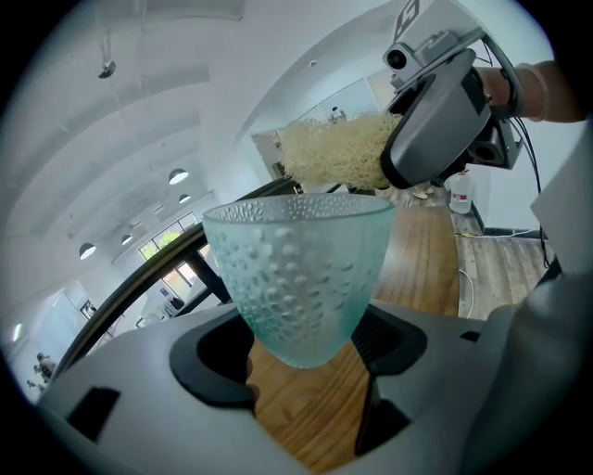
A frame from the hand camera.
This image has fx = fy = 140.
the spot at x=425, y=248 z distance from camera	30.3 cm
viewer distance to the spot at x=337, y=272	4.2 cm
camera depth of the spot at x=412, y=254	31.0 cm
distance camera to the spot at x=215, y=278	50.4 cm
the spot at x=206, y=119 range from camera	229.4 cm
the spot at x=270, y=187 range from camera	65.2 cm
depth of the spot at x=205, y=261	48.2 cm
